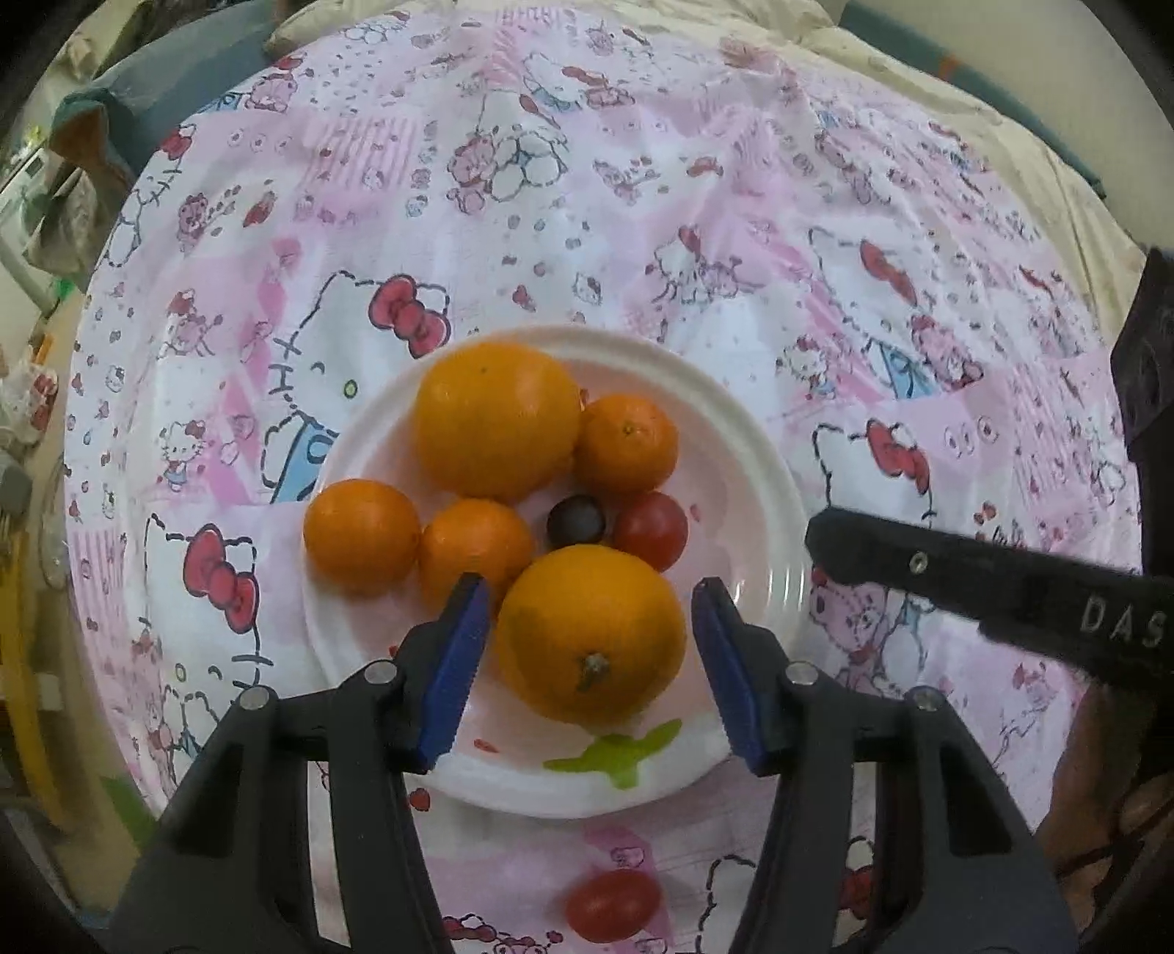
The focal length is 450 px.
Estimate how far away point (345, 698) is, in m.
0.062
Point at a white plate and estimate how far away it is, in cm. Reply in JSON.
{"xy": [742, 470], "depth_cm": 18.6}
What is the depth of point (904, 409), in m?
0.206
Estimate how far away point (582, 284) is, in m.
0.217
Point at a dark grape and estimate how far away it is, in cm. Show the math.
Pixel: (577, 519)
Edge pixels: (545, 524), (606, 516)
Size in pixels = √((606 − 545)² + (524 − 516)²) = 62 px
Real size ≈ 2.4 cm
Distance from the camera = focal length × real size ÷ size in pixels = 450 × 2.4 ÷ 62 = 17.4 cm
